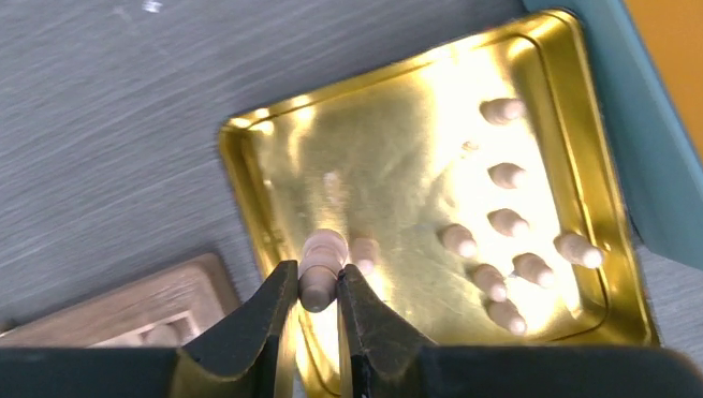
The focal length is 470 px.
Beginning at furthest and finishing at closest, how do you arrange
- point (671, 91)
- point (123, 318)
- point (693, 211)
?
point (123, 318)
point (693, 211)
point (671, 91)

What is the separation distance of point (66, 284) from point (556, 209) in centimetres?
29.5

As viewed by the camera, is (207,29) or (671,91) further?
(207,29)

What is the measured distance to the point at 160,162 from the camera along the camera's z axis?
0.879 ft

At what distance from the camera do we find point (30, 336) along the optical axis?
0.254 meters

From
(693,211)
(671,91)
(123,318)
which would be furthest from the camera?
(123,318)

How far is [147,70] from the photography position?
26.3 cm

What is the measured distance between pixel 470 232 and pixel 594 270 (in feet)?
0.242

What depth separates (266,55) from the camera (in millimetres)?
261

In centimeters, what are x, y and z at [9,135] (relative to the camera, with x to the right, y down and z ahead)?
(-20.7, -3.9, 26.8)

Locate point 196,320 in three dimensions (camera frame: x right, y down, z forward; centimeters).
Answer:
(-8.6, 6.7, 25.0)

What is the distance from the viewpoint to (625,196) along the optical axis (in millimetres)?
253

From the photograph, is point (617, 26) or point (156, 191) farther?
point (156, 191)

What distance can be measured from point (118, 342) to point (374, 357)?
0.233 meters

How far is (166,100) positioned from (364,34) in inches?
4.66

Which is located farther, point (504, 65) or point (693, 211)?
point (504, 65)

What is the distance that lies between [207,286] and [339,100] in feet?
0.413

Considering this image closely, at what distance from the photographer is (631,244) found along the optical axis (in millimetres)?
215

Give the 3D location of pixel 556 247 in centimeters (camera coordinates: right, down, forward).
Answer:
(11.4, 2.7, 26.4)

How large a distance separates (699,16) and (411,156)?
13.7 cm

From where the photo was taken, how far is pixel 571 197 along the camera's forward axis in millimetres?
262

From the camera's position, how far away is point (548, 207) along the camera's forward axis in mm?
262

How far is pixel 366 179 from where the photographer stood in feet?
0.864
